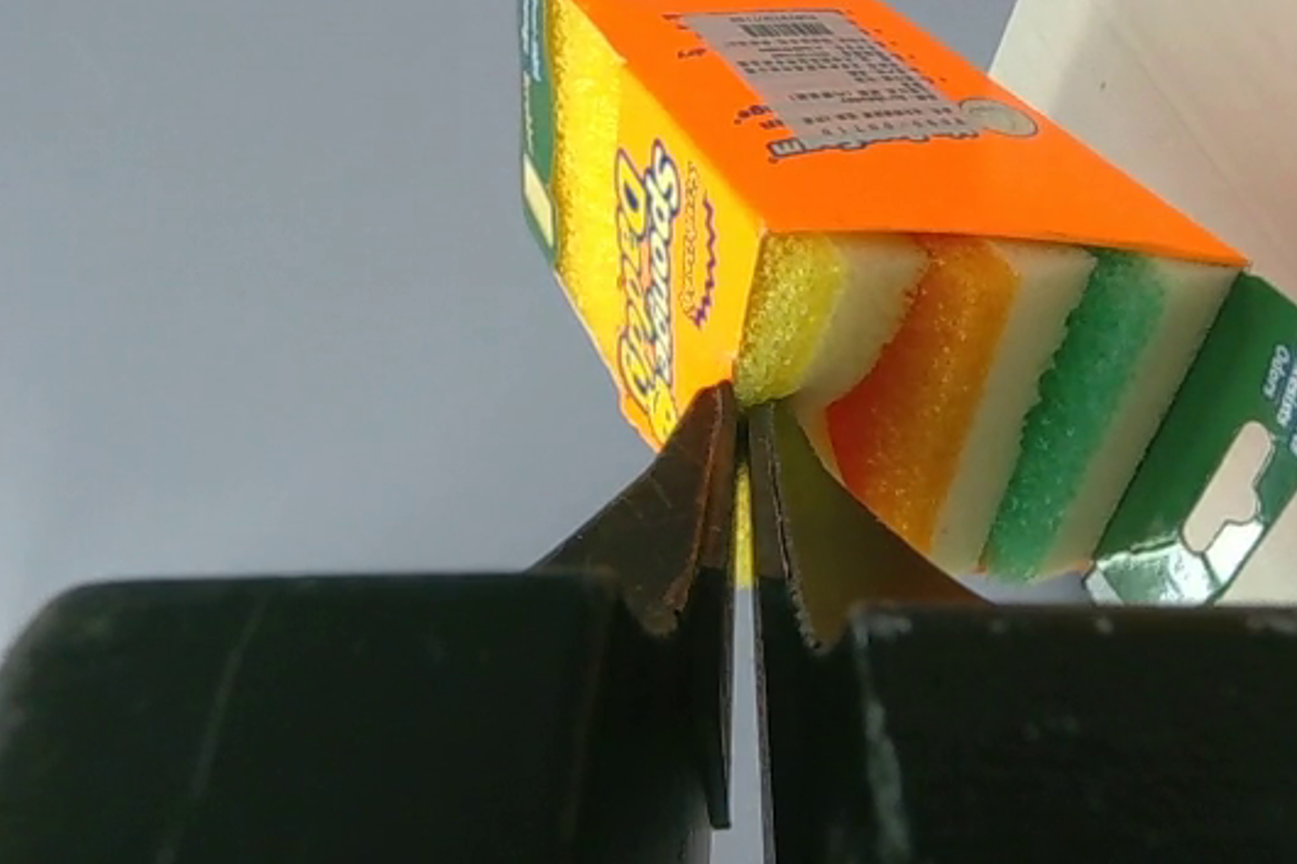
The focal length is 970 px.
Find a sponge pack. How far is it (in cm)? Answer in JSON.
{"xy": [786, 201], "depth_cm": 13.0}
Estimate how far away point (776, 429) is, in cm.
12.6
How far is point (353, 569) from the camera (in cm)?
75.2
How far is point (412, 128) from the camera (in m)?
0.442
